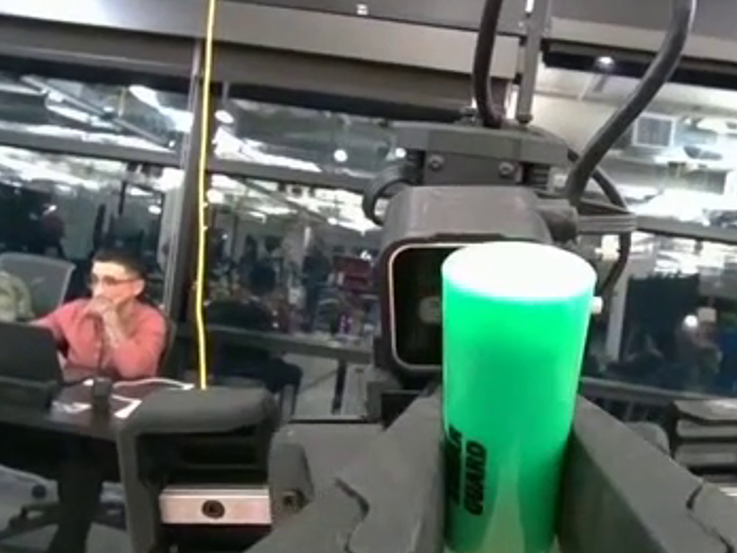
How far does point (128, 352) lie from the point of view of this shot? Around 263.2 cm.
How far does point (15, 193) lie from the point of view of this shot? Around 384.5 cm.
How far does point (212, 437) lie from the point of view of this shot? Around 20.7 cm.
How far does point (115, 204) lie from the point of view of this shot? Around 375.8 cm.
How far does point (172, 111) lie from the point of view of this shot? Around 370.3 cm.
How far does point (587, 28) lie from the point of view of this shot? Around 342.9 cm.
